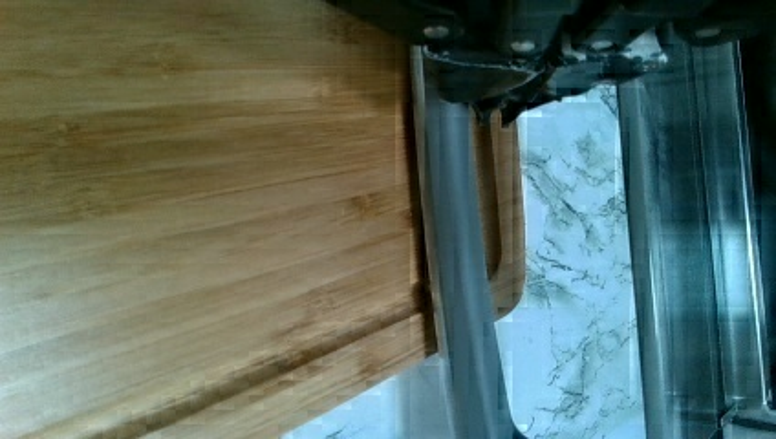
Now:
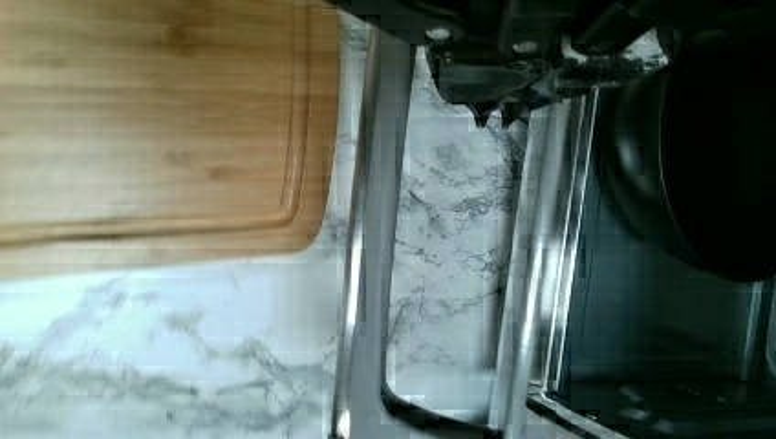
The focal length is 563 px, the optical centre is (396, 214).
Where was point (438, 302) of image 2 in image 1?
[610, 333]
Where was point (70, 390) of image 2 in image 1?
out of view
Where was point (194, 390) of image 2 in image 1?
out of view
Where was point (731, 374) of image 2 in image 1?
out of view
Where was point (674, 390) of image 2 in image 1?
out of view
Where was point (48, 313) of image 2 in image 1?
out of view
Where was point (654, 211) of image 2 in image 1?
out of view
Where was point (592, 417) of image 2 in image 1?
out of view
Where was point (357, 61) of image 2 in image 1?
hidden
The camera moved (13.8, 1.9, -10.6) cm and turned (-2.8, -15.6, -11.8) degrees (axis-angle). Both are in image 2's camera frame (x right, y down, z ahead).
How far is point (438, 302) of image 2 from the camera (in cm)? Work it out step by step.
Match in image 1: (610, 333)
Lens distortion: small
Without the rotation = (610, 333) rotated by (2.8, 15.6, 11.8) degrees = (773, 384)
Parallax in x = 773 - 438 = 335 px
Pixels from centre = 773 - 396 = 377 px
Depth = (focal length * move right - pixels from centre * move ahead) / parallax = (563 * 13.8 - 377 * (-10.6)) / 335 = (7769.4 - (-3996.2)) / 335 = 11765.6 / 335 = 35.1 cm
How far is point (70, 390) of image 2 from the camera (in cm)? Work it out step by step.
Match in image 1: out of view, so can't triangulate
Depth by eye: about 27.4 cm
